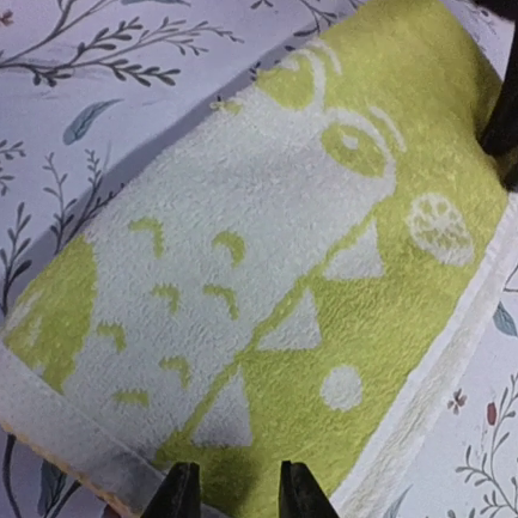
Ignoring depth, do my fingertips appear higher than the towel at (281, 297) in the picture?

No

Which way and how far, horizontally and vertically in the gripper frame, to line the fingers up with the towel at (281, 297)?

13 millimetres right, then 25 millimetres up

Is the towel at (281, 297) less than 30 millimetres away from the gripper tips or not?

No

